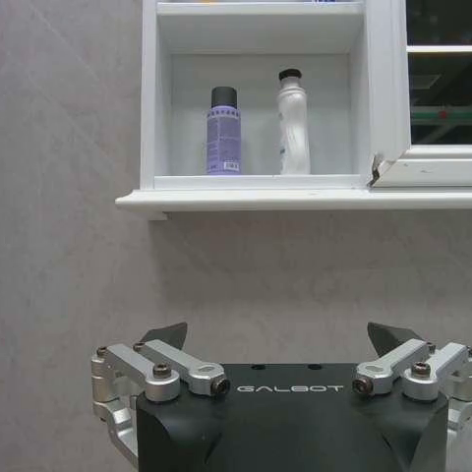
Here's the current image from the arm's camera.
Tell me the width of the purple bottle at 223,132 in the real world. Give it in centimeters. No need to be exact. Approximately 4 centimeters.
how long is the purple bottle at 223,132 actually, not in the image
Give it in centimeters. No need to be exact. Looks like 12 centimeters.
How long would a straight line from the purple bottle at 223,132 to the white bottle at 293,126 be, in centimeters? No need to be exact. About 9 centimeters, straight-line.
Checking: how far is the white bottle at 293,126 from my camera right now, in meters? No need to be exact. Estimated at 0.50 meters.
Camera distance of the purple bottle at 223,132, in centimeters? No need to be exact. Approximately 49 centimeters.
